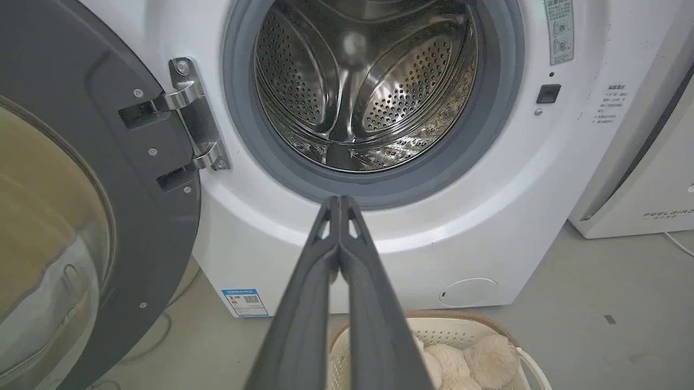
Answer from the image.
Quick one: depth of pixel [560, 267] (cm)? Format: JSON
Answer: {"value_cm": 65.1}
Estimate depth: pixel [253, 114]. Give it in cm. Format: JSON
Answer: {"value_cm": 31.8}
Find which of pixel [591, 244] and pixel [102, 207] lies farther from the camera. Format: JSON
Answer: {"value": "pixel [591, 244]"}
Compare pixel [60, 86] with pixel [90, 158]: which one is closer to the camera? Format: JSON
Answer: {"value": "pixel [60, 86]"}
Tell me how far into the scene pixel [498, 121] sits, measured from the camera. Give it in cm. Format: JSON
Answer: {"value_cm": 31.8}
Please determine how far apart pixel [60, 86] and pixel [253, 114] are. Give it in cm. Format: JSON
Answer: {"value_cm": 16.7}
